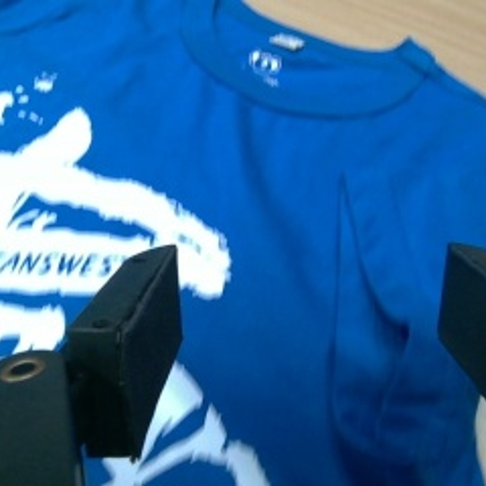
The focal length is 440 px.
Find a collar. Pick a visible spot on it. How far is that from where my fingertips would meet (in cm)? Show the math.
Where the fingertips would meet: pixel (303, 276), depth: about 11.2 cm
Collar: pixel (316, 77), depth: about 21.2 cm
Ahead = object depth - fingertip depth = 21.2 - 11.2 = 10.0 cm
Right of the fingertips: about 1.5 cm
Down from the fingertips: about -8.9 cm
Total distance = sqrt(ahead^2 + right^2 + down^2) = sqrt(10.0^2 + 1.5^2 + (-8.9)^2) = 13.5 cm
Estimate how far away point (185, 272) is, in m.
0.150
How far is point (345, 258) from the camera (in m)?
0.157
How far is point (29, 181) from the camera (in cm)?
16.9
